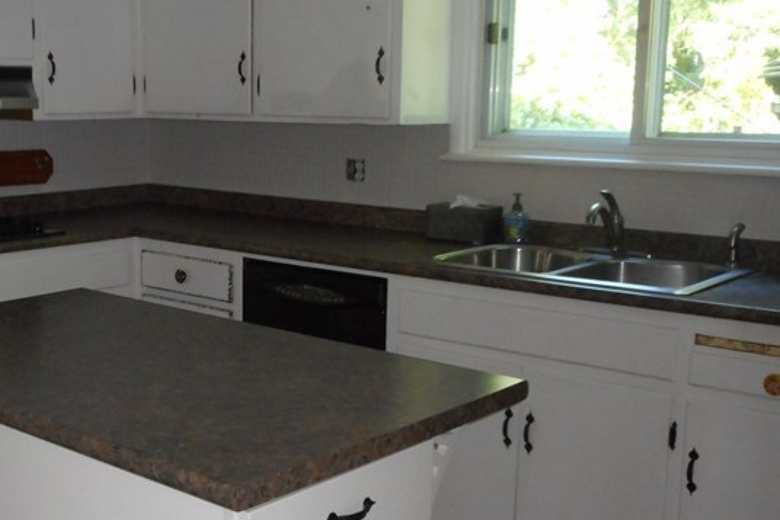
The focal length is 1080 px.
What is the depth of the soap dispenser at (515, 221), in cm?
359.6
